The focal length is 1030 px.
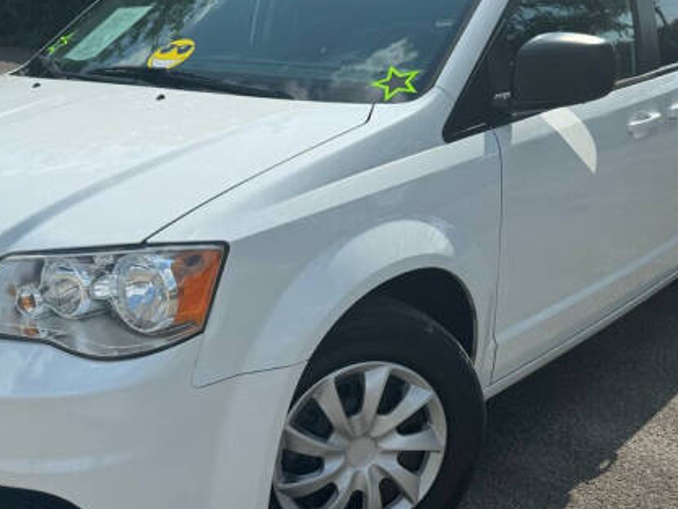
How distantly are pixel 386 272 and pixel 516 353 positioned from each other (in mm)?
875

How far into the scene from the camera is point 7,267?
90.0 inches

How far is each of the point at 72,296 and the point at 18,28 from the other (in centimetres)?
2834

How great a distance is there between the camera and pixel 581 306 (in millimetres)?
3690

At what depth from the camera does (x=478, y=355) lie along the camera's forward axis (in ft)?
10.4

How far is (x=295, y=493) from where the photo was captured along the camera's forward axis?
268 centimetres

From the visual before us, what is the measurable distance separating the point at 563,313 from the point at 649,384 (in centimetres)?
101

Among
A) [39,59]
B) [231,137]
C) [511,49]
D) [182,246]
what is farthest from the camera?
[39,59]

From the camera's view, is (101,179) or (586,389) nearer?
(101,179)

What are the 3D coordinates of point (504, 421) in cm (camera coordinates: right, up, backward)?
(64, -64, -397)

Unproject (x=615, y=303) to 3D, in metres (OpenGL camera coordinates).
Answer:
(1.06, -0.19, -4.00)

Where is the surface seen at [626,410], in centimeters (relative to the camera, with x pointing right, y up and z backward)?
(113, -61, -408)

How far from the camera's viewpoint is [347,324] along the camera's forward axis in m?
2.66

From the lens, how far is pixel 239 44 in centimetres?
343

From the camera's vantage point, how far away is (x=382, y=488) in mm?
2906

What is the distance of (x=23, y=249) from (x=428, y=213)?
1093mm

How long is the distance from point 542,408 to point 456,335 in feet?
3.69

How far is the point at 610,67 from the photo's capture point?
310 cm

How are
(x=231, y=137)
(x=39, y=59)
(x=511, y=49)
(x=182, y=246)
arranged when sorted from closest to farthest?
1. (x=182, y=246)
2. (x=231, y=137)
3. (x=511, y=49)
4. (x=39, y=59)

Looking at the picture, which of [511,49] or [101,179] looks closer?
[101,179]

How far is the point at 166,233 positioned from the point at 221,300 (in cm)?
19

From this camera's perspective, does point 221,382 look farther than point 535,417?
No

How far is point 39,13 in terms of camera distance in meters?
27.9
